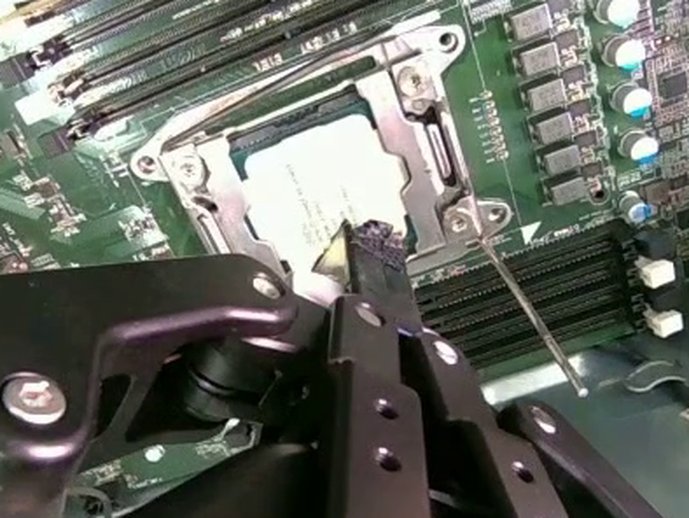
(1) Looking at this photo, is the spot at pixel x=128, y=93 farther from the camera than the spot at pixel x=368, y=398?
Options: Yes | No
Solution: Yes
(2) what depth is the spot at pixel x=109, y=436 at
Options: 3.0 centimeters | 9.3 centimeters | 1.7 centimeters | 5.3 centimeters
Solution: 9.3 centimeters
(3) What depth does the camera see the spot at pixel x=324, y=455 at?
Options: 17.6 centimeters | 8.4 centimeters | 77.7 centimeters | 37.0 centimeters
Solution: 8.4 centimeters
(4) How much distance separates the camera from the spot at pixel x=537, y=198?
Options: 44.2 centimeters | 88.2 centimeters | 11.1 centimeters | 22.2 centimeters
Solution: 22.2 centimeters
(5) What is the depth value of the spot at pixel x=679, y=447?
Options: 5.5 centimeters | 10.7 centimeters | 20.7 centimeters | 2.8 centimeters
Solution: 20.7 centimeters
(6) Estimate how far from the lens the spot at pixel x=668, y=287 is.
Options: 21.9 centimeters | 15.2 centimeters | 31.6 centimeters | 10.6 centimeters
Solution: 21.9 centimeters
